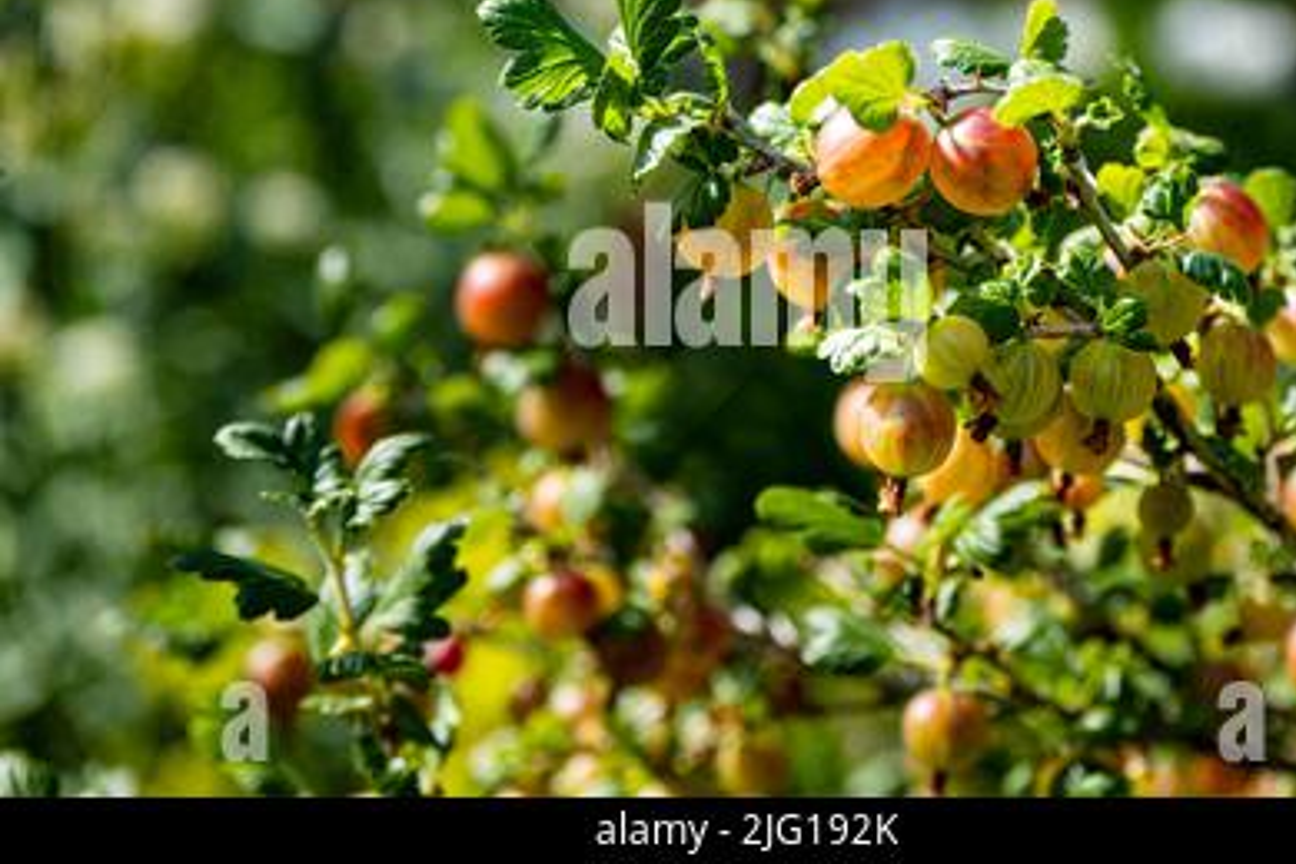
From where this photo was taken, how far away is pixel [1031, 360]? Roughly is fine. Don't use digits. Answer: Four hundred sixty-nine millimetres.
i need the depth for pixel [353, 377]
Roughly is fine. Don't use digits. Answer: Six hundred twenty millimetres.
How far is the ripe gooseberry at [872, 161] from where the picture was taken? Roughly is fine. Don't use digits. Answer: Four hundred sixty-seven millimetres.
